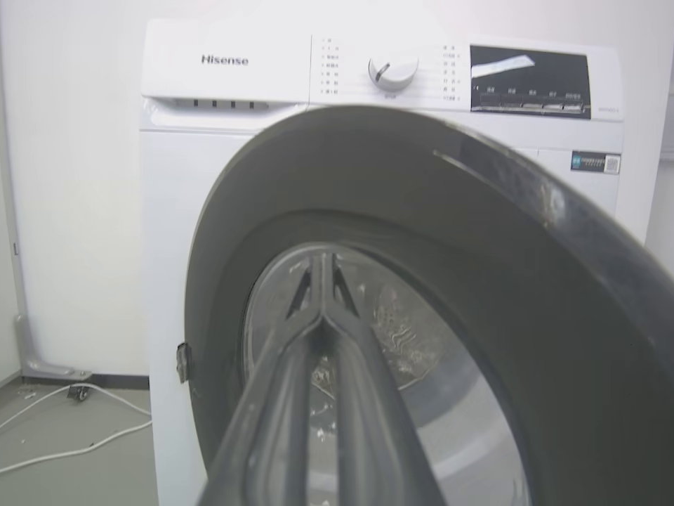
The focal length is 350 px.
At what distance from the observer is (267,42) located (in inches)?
15.63

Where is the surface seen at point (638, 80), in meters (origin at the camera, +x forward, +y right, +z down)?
(0.959, 0.874, -0.500)

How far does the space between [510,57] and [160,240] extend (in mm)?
488

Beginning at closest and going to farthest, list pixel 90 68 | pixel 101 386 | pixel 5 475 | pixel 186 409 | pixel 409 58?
pixel 409 58, pixel 186 409, pixel 5 475, pixel 90 68, pixel 101 386

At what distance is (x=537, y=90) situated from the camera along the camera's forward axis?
0.41 metres

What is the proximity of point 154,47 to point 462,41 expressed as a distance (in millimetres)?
369

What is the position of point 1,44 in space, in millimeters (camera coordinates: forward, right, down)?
(872, -935, -581)

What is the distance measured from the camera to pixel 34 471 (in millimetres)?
779

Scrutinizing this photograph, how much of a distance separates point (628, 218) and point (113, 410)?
5.463 feet

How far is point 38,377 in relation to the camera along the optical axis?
1064mm

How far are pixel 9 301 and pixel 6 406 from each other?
31.9 cm

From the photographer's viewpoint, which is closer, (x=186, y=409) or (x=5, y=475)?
(x=186, y=409)

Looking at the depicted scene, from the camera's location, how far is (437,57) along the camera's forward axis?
408 mm

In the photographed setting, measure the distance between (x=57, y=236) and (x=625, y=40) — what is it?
173.8 cm

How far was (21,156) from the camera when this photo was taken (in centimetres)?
94.1

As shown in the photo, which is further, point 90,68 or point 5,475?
point 90,68

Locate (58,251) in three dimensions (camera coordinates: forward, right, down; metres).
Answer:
(1.008, -0.844, -0.003)

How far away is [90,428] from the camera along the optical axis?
3.059 ft

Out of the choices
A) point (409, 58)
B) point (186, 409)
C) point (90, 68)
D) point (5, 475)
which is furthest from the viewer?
point (90, 68)

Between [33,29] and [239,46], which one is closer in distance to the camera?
[239,46]

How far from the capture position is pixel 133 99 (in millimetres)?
912

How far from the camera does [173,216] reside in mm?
418

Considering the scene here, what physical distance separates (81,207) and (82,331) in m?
0.39
